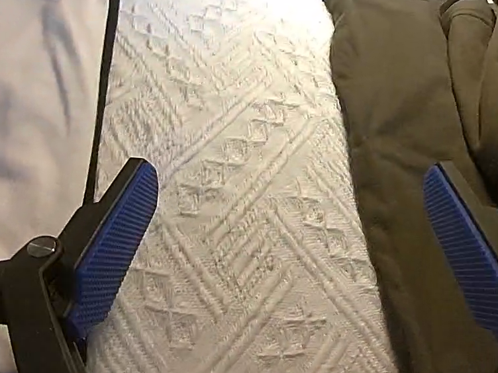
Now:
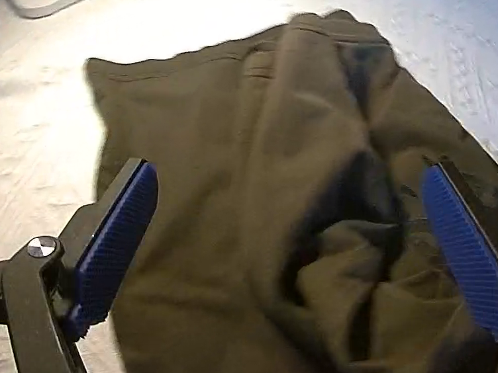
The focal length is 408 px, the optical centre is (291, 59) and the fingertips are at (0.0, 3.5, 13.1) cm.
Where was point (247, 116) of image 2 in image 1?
[469, 38]
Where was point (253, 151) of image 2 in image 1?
[487, 58]
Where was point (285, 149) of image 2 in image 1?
out of view
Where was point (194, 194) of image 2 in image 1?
[421, 88]
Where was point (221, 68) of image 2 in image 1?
[427, 5]
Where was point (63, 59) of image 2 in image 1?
out of view
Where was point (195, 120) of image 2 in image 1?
[413, 32]
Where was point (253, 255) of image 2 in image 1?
[494, 131]
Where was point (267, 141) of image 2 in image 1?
out of view
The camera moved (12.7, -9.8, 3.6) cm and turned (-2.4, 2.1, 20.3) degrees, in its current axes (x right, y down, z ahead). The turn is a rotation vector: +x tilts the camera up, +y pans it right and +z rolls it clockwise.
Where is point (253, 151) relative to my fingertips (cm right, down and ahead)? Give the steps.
Match in image 1: (487, 58)
Lens distortion: too large to triangulate
Estimated depth ≈ 20.5 cm
Right of the camera = (x - centre x) × depth / focal length = (253 - 291) × 20.5 / 408 = -1.9 cm
Down from the camera = (y - centre y) × depth / focal length = (151 - 59) × 20.5 / 408 = 4.6 cm
Offset = (right, down, depth) - fingertips = (-1.9, 4.6, 20.5) - (0.0, 3.5, 13.1) = (-1.9, 1.1, 7.4) cm
Between the fingers? no
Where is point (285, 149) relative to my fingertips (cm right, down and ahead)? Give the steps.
Match in image 1: out of view, so can't triangulate
Estimated depth ≈ 19.7 cm
Right of the camera ≈ -0.3 cm
Down from the camera ≈ 4.5 cm
Offset = (right, down, depth) - fingertips = (-0.3, 4.5, 19.7) - (0.0, 3.5, 13.1) = (-0.3, 1.0, 6.6) cm
Between the fingers? no
